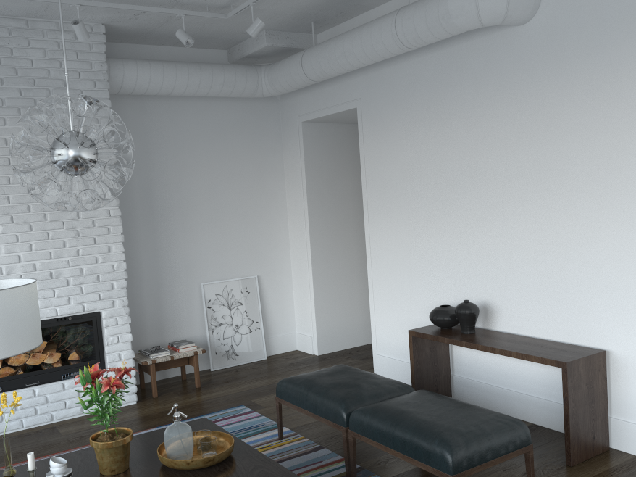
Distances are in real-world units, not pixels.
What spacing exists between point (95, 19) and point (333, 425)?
370 centimetres

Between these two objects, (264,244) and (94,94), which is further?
(264,244)

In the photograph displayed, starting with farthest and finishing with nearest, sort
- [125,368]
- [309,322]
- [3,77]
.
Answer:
[309,322], [3,77], [125,368]

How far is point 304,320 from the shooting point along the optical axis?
22.7ft

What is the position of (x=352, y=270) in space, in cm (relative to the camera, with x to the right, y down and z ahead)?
(37, 35, 699)

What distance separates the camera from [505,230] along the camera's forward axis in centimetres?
453

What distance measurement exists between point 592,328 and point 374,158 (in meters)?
2.38

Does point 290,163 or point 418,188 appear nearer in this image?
point 418,188

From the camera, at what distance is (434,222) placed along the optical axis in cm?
511

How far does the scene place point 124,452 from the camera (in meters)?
3.08

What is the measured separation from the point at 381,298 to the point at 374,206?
2.69 feet

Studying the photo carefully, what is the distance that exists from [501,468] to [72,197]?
9.32 feet

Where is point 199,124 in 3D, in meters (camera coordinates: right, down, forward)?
(-1.19, -1.14, 6.41)

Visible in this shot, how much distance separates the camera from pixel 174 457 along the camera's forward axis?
10.3 feet

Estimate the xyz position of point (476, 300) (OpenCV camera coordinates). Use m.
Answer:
(1.18, 0.46, 4.82)

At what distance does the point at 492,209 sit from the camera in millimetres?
4611

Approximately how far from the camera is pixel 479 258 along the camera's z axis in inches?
187

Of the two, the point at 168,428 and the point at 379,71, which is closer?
the point at 168,428

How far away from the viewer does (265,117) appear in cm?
683

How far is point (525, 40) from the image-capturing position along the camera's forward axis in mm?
4251

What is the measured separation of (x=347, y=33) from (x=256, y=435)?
3172mm

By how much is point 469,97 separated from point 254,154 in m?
2.72

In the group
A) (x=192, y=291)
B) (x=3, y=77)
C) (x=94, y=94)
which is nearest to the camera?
(x=3, y=77)
